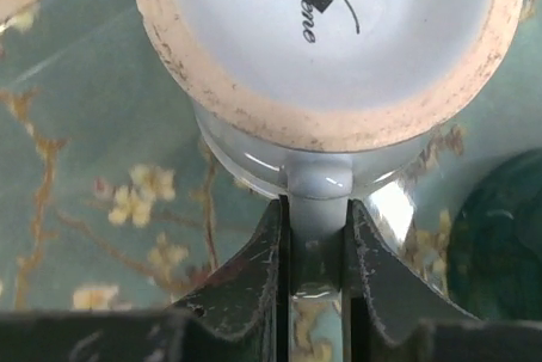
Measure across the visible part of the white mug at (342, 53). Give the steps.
True size ≈ 6.6 cm
Endpoints: (159, 53), (504, 53)
Size in the image = 504 - 159 = 345 px
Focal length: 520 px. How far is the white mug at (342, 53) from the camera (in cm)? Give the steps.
Distance = focal length · true size / size in the image = 520 · 6.6 / 345 = 9.9 cm
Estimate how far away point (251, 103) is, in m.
0.096
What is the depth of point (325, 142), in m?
0.097
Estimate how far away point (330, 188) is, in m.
0.112
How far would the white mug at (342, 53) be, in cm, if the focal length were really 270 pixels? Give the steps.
Distance = focal length · true size / size in the image = 270 · 6.6 / 345 = 5.2 cm
